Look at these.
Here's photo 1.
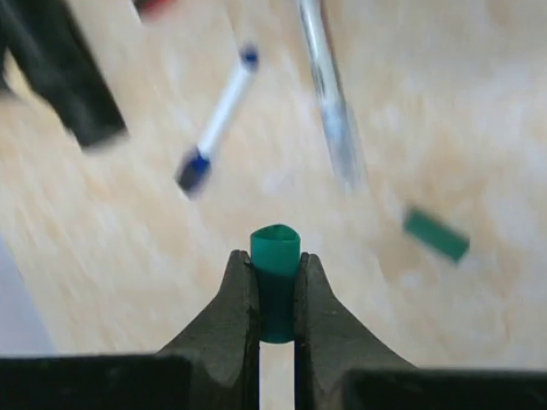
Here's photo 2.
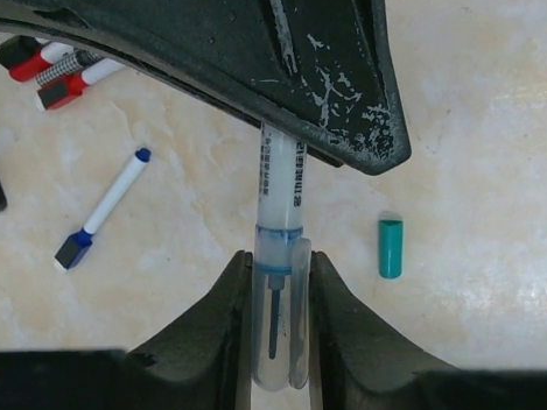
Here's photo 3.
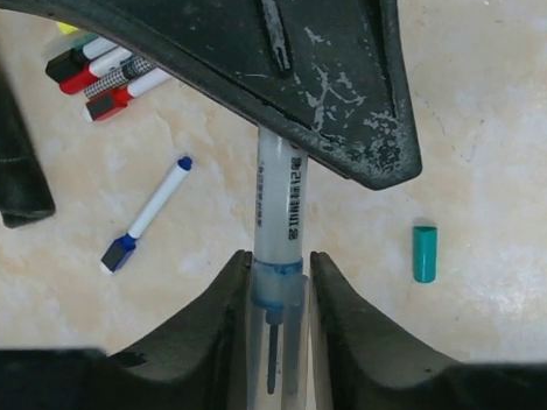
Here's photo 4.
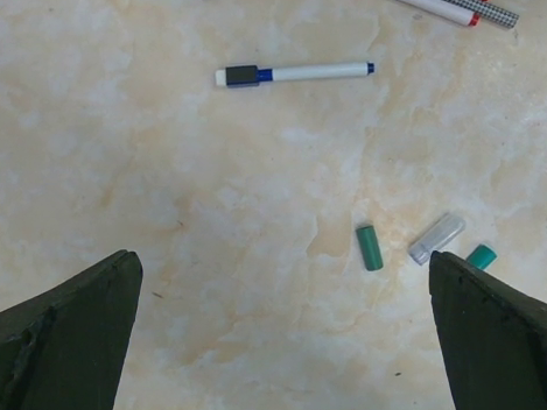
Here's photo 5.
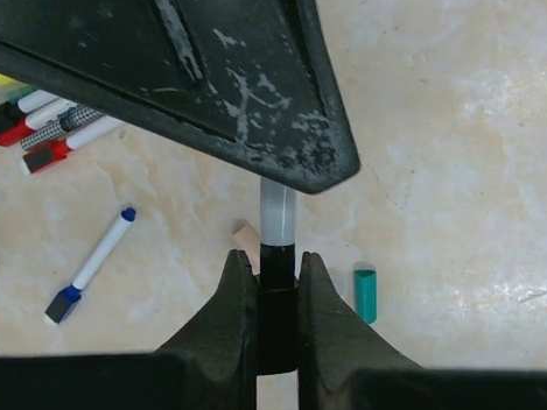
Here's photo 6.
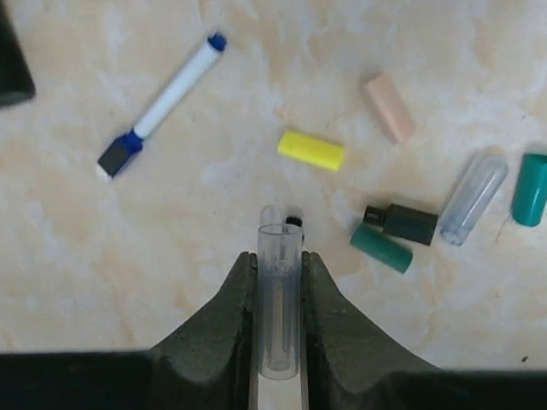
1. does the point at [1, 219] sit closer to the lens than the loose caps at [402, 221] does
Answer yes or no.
no
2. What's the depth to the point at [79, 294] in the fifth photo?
It's 349 mm away.
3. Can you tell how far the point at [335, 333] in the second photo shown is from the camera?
It's 86 mm away.
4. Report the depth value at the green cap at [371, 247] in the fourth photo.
Roughly 349 mm.
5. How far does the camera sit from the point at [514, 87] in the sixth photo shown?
Estimated at 203 mm.
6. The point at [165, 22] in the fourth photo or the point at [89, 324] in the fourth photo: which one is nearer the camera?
The closer one is the point at [89, 324] in the fourth photo.
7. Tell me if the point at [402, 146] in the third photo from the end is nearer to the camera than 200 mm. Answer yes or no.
no
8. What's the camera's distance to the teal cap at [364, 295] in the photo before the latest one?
Roughly 289 mm from the viewpoint.
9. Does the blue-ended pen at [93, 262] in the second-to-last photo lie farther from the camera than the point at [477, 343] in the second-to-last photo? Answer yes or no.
yes
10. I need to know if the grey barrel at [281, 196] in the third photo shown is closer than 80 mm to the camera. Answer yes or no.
no
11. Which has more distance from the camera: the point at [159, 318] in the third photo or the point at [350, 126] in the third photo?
The point at [159, 318] in the third photo, I'd say.
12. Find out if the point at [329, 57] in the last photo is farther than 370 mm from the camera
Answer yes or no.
no
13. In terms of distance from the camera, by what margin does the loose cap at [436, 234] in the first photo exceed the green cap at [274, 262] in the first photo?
About 105 mm further away.
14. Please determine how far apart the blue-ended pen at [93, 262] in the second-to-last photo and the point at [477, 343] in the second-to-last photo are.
Roughly 245 mm.
